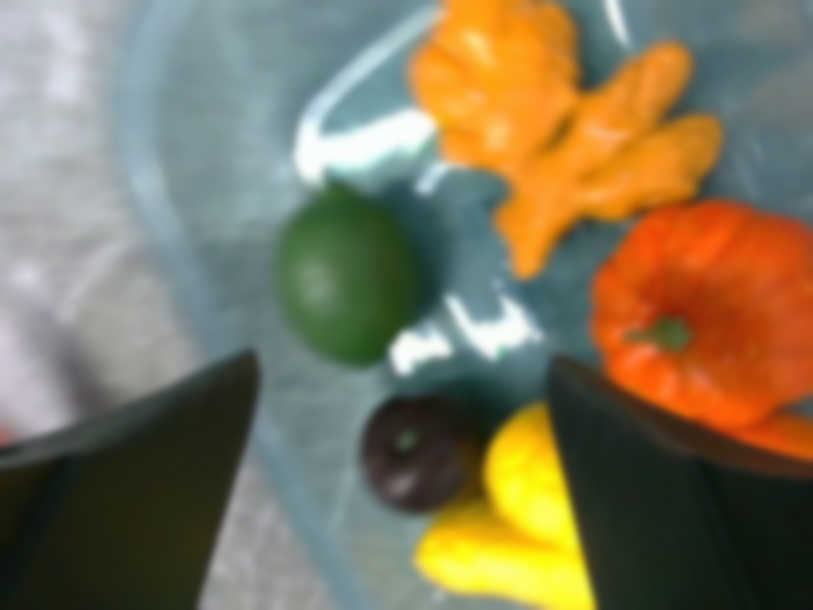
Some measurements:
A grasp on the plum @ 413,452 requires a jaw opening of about 0.053 meters.
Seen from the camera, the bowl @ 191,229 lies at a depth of 0.313 meters.
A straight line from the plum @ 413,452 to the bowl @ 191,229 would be 0.201 meters long.
